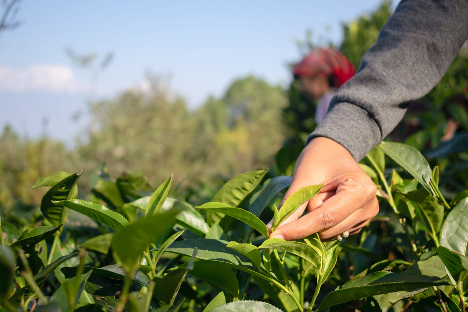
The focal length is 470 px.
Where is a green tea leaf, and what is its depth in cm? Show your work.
Position in the image: (210, 251)
Opposite edges: (151, 251), (252, 265)
Size in pixels = sqrt((252 - 151)**2 + (265 - 251)**2) = 102 px
Real size ~ 11.1 cm
Distance = focal length * real size / size in pixels = 470 * 11.1 / 102 = 51.1 cm
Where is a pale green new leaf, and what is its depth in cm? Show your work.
Position in the image: (96, 212)
Opposite edges: (57, 202), (127, 223)
Size in pixels = sqrt((127 - 57)**2 + (223 - 202)**2) = 73 px
Real size ~ 7.6 cm
Distance = focal length * real size / size in pixels = 470 * 7.6 / 73 = 48.9 cm
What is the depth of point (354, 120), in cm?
65.8
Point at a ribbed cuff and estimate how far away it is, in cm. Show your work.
Position in the image: (350, 129)
Opposite edges: (323, 119), (381, 139)
Size in pixels = sqrt((381 - 323)**2 + (139 - 119)**2) = 61 px
Real size ~ 8.5 cm
Distance = focal length * real size / size in pixels = 470 * 8.5 / 61 = 65.5 cm
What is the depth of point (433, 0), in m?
0.707
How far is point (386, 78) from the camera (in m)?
0.673
